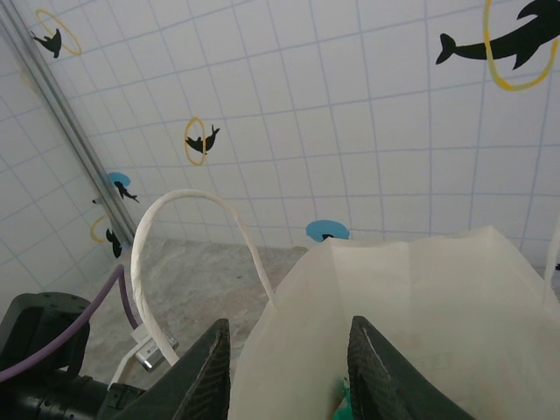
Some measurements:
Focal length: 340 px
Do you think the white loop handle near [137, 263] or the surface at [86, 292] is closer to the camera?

white loop handle near [137, 263]

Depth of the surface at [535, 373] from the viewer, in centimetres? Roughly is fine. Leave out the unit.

21

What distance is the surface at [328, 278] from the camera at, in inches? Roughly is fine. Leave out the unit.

10

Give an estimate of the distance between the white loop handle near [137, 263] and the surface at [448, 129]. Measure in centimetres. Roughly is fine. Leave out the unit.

47

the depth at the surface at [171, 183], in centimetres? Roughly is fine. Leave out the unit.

78

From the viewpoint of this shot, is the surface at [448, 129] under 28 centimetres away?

No.

